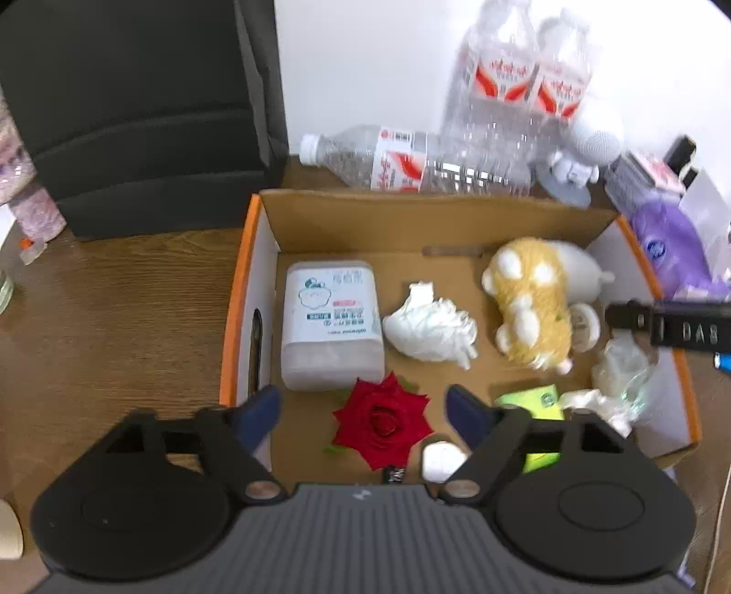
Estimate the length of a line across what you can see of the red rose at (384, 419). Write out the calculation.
Physical span ≈ 5.0 cm
Endpoints: (360, 456), (405, 389)
Span in the image = √((405 − 360)² + (456 − 389)²) = 81 px
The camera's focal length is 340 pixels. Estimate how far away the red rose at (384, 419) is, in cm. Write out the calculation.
Depth = focal length × physical span ÷ span in the image = 340 × 5.0 ÷ 81 = 21.0 cm
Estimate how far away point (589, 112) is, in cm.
26.3
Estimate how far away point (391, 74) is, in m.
0.29
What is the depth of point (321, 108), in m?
0.32
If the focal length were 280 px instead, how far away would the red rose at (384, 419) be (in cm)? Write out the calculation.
Depth = focal length × physical span ÷ span in the image = 280 × 5.0 ÷ 81 = 17.3 cm
